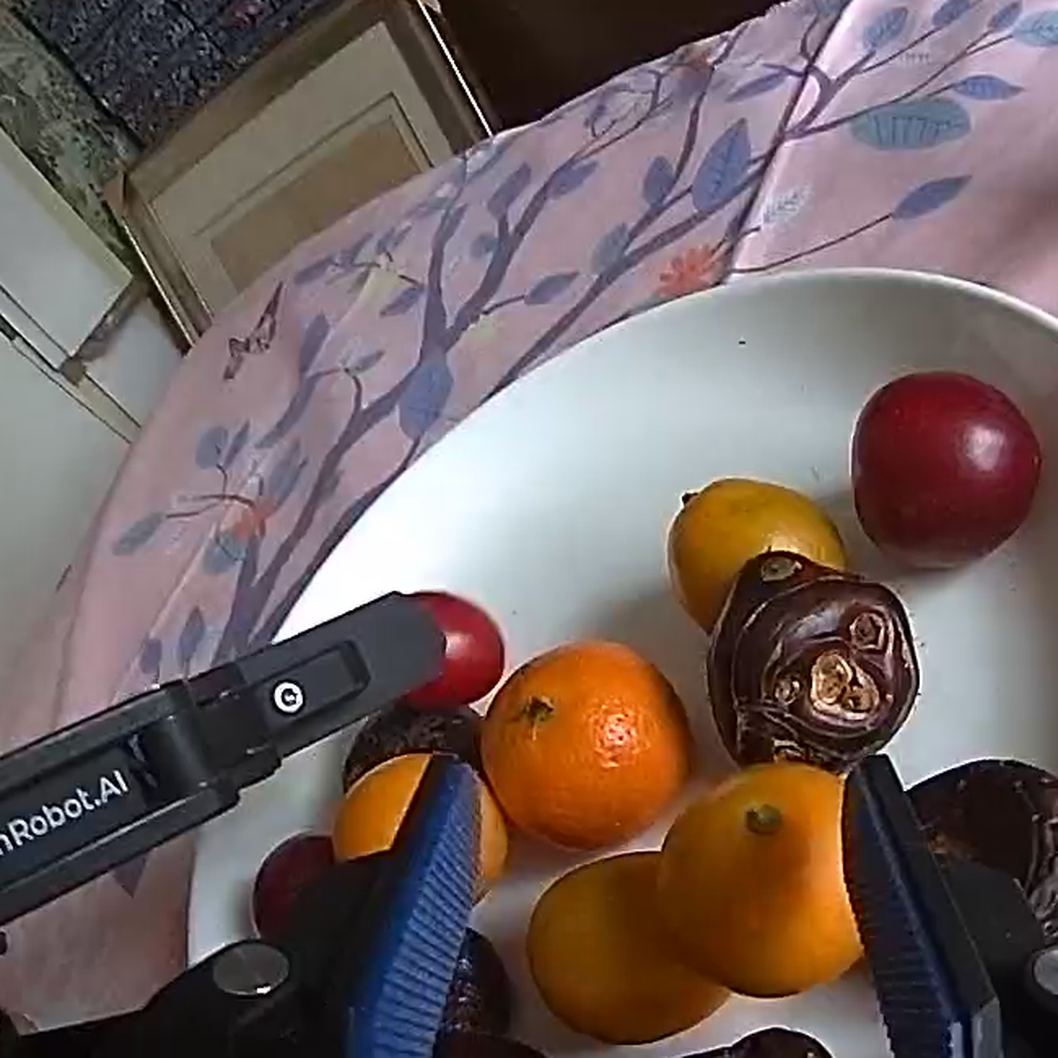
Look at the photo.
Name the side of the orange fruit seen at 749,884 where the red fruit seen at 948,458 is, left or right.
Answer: Right
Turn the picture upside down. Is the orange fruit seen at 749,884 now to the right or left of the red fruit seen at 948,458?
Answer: Right
